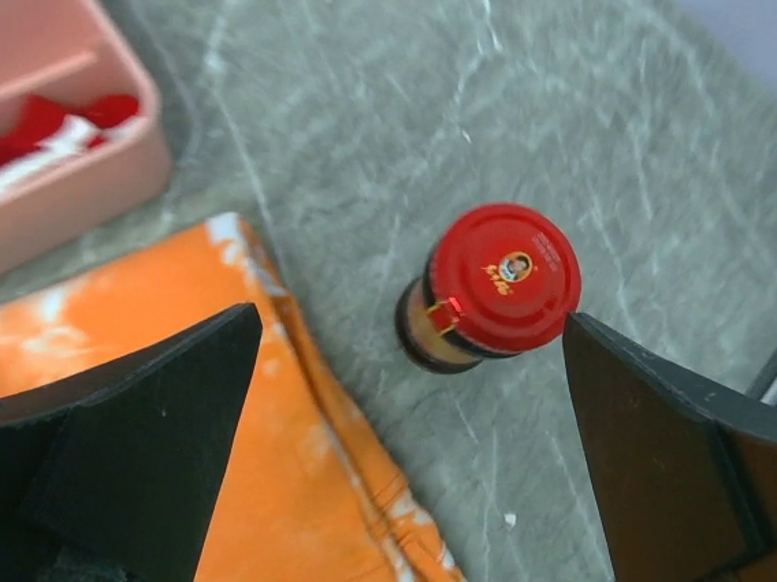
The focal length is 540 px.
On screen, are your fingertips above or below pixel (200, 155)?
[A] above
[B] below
[B] below
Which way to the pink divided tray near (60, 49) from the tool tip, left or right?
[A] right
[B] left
[B] left
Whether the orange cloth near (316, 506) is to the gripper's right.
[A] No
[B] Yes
[A] No
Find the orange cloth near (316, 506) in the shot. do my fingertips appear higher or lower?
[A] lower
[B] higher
[B] higher
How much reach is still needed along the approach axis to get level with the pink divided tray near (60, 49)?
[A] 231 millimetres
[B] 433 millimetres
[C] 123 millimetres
[A] 231 millimetres
